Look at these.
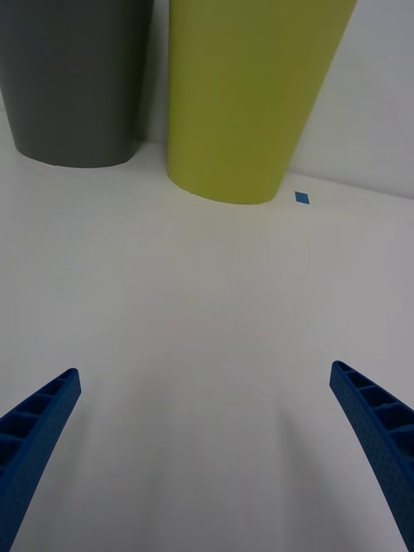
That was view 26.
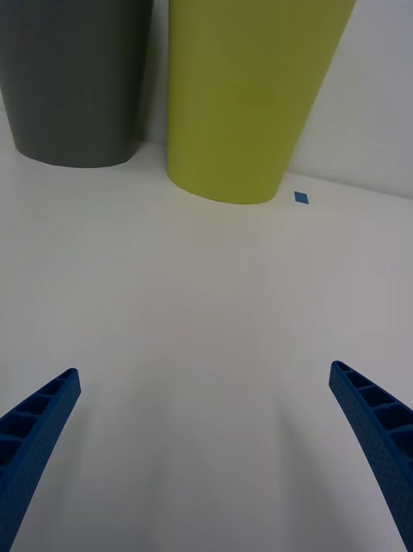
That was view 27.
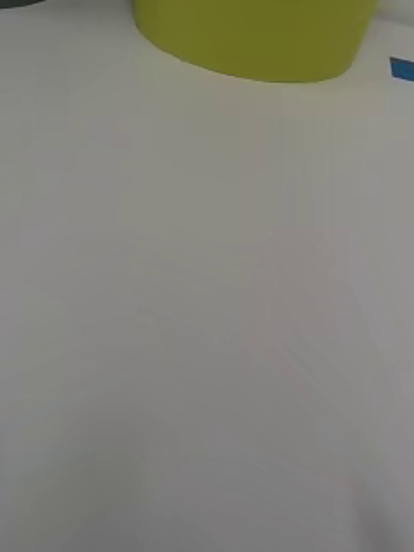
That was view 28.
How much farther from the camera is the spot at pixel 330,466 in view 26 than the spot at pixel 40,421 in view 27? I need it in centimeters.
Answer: 6.9 cm
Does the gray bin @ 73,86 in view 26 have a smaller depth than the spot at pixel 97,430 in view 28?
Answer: no
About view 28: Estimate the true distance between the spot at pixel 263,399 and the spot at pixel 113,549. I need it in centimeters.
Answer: ~6.8 cm
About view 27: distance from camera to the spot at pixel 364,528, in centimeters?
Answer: ~15.5 cm
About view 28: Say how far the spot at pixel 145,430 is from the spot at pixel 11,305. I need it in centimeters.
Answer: ~6.7 cm
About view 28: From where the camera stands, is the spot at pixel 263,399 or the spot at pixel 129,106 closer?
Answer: the spot at pixel 263,399
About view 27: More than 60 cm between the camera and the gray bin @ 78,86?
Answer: no
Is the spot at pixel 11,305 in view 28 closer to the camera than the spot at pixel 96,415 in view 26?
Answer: no
